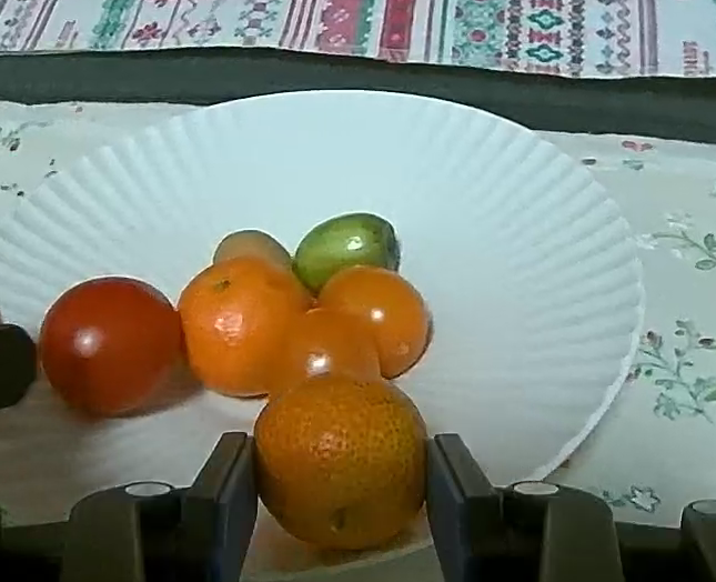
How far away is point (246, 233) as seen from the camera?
0.276 metres

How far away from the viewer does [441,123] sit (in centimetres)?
30.3

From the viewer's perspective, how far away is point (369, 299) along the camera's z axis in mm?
237

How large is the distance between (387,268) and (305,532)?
14.2 centimetres

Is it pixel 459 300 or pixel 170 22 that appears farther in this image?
pixel 170 22

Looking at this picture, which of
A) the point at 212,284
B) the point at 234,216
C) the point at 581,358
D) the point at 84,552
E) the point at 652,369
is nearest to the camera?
the point at 84,552

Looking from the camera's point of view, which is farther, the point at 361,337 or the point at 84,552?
the point at 361,337

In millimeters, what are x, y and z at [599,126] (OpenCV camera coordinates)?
(110, -74, 362)

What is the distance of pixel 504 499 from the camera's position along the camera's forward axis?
104 millimetres

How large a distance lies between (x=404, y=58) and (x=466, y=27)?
0.109 feet

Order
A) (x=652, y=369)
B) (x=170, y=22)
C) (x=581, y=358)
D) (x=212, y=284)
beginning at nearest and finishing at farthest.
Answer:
(x=581, y=358) → (x=212, y=284) → (x=652, y=369) → (x=170, y=22)

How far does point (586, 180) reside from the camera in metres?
0.261

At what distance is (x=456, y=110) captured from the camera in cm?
30.3

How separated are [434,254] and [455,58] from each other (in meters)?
0.126

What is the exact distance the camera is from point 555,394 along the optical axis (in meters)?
0.204

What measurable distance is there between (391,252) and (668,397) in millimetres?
102

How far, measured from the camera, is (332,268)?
264mm

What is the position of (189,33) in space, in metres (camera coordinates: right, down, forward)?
(-0.082, -0.125, 0.386)

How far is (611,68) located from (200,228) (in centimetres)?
19.6

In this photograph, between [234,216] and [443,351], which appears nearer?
[443,351]

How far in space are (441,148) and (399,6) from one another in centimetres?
11.2

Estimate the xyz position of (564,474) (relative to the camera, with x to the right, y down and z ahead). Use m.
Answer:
(0.059, 0.053, 0.230)

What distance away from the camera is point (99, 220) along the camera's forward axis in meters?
0.289
